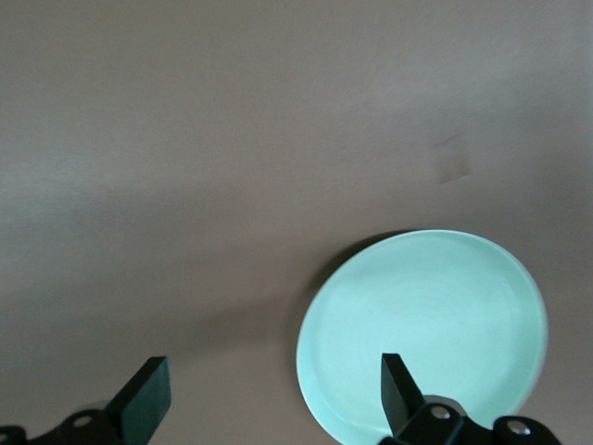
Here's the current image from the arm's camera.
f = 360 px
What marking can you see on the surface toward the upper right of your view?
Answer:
a faint squarish patch
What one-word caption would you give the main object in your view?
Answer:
Plate
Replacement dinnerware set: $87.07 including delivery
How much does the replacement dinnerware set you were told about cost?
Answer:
$87.07
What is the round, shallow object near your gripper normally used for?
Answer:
serving or holding food
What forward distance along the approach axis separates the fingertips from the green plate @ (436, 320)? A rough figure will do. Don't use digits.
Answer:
eleven centimetres
